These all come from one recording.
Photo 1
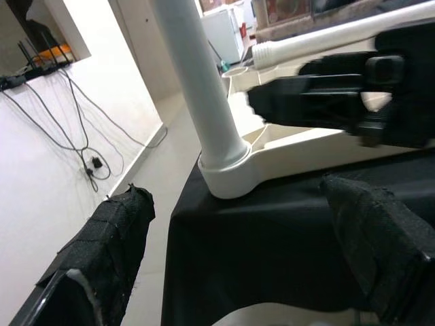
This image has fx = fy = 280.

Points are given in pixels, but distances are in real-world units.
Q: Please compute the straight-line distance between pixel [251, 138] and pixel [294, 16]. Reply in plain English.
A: That's roughly 40.7 in.
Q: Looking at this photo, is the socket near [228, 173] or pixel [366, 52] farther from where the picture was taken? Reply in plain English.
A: The farther one is the socket near [228, 173].
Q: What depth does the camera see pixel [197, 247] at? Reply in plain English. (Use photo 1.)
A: 9.1 in, roughly.
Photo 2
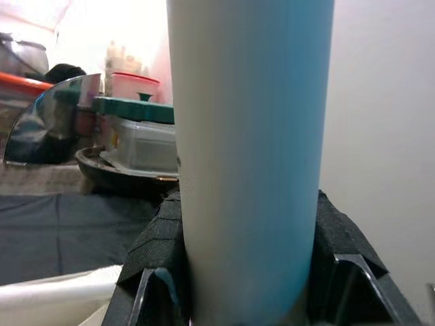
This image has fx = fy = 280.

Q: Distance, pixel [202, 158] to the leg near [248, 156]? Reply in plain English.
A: Straight line: 0.4 in.
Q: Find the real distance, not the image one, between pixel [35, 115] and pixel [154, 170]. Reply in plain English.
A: Just about 17.7 in.
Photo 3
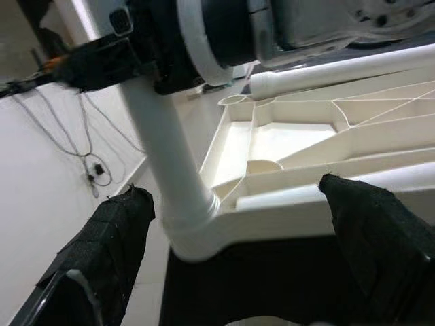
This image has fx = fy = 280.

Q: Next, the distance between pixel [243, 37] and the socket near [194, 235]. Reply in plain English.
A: Roughly 6.2 in.
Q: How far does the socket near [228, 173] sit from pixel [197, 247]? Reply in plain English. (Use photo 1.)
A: My estimate is 2.7 in.
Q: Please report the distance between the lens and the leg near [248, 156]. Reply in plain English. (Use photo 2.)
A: I'd say 2.1 in.
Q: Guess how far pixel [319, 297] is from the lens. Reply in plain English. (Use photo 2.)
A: Maybe 2.5 in.
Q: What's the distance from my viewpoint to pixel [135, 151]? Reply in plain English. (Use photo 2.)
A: That's 30.3 in.
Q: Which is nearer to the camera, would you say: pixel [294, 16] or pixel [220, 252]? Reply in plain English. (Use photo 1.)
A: Pixel [220, 252], I think.
